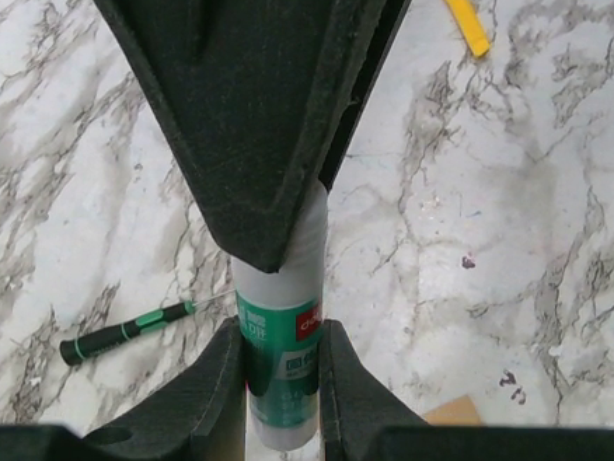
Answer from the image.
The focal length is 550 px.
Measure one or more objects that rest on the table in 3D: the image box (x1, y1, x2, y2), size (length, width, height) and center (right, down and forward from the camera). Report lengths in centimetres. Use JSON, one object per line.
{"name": "green and black screwdriver", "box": [59, 290, 233, 366], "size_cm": [12.3, 1.5, 1.7], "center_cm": [-11.5, 6.8, 38.8]}

